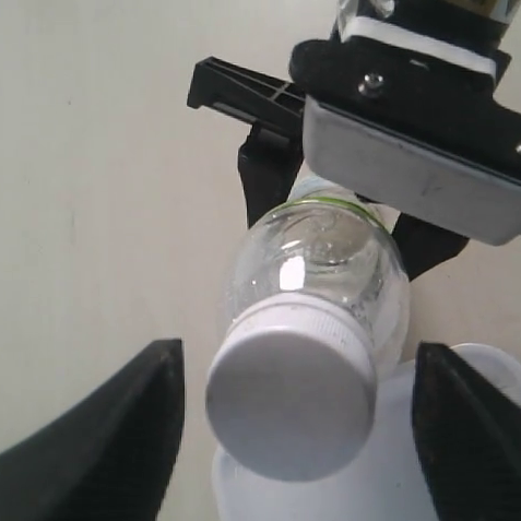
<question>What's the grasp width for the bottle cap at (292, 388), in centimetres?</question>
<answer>About 3.7 cm.</answer>
